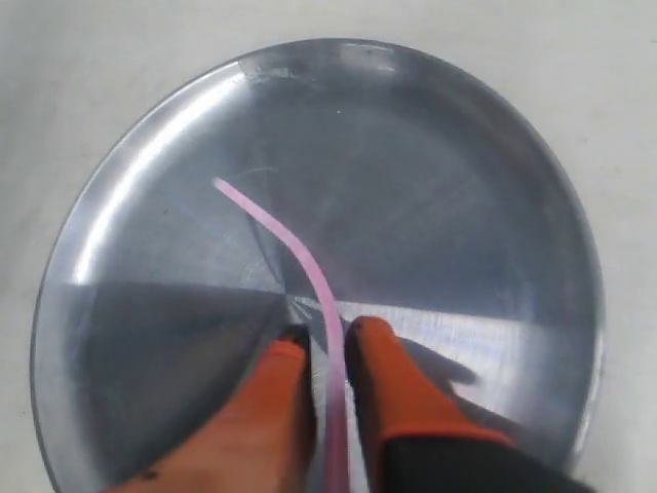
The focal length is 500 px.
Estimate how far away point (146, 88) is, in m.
0.327
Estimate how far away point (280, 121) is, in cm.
27.9
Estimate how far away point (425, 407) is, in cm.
8.2
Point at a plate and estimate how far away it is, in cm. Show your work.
Location: (434, 210)
Edge pixels: (45, 273), (591, 246)
Size in pixels = √((591 − 45)² + (273 − 246)²) = 547 px
Actual size ≈ 26.9 cm
Depth = focal length × actual size ÷ size in pixels = 500 × 26.9 ÷ 547 = 24.6 cm
